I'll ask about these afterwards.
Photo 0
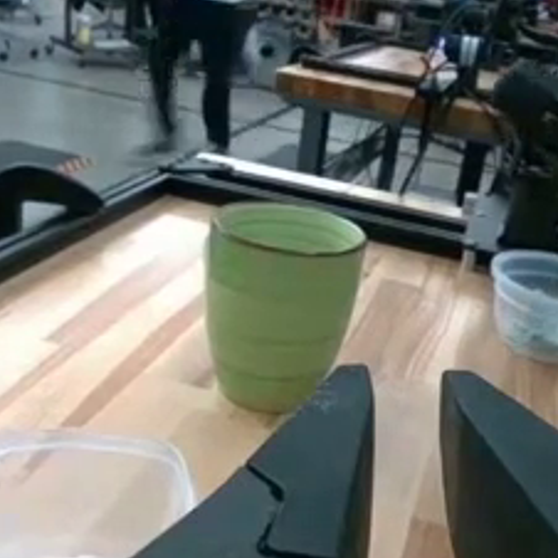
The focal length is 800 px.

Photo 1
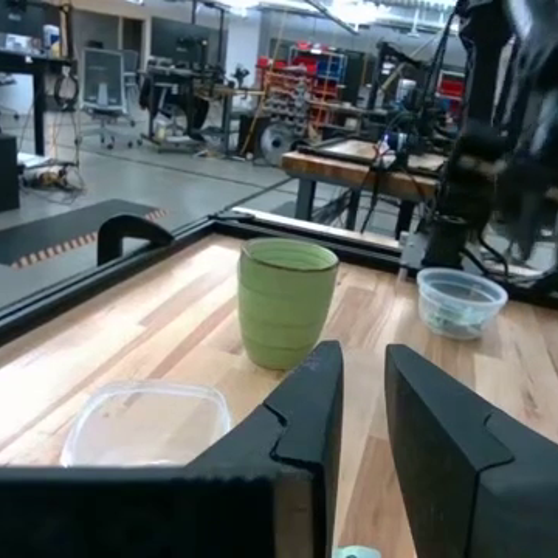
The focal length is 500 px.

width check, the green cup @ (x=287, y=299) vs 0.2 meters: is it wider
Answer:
Nope
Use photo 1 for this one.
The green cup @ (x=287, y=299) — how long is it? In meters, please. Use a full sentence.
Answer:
The estimated length of the green cup @ (x=287, y=299) is 0.130 meters.
